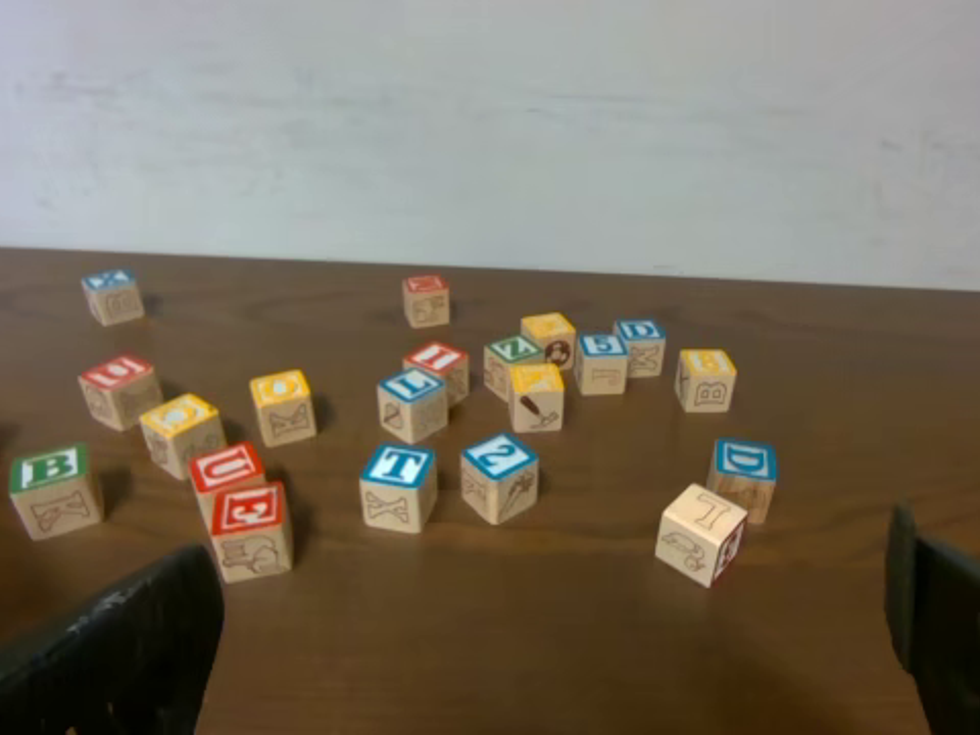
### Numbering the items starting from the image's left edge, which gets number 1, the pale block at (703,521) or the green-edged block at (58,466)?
the green-edged block

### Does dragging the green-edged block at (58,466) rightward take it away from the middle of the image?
no

